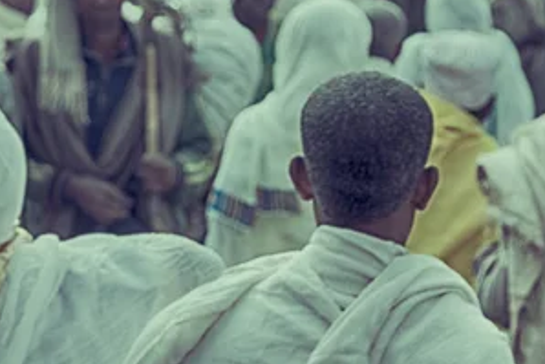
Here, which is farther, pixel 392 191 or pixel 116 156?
pixel 116 156

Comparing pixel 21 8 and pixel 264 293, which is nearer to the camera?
pixel 264 293

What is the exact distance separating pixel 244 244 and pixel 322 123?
10.2ft

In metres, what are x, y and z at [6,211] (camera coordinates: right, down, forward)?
(-0.40, 0.04, 3.19)

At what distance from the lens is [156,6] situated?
6.05 metres

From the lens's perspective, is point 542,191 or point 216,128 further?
point 216,128

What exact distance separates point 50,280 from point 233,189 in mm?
2570

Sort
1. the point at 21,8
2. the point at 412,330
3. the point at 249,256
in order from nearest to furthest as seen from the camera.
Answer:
the point at 412,330
the point at 249,256
the point at 21,8

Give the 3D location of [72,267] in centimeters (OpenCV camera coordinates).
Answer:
(-31, 13, 326)

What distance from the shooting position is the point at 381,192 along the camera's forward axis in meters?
2.66

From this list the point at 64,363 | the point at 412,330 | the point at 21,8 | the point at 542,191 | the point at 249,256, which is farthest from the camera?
the point at 21,8

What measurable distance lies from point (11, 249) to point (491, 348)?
924mm

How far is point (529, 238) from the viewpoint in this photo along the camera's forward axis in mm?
4558

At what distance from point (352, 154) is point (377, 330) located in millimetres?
239

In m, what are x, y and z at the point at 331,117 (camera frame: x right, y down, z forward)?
(0.08, -0.08, 2.67)

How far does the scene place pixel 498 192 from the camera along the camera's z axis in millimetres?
4588

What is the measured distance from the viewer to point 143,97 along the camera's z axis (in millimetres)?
5883

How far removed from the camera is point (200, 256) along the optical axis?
3369 mm

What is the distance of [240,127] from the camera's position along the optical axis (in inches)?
229

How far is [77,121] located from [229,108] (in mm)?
921

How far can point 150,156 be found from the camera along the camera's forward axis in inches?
229

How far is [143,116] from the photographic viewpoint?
5888 mm

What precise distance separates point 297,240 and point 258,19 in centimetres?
202
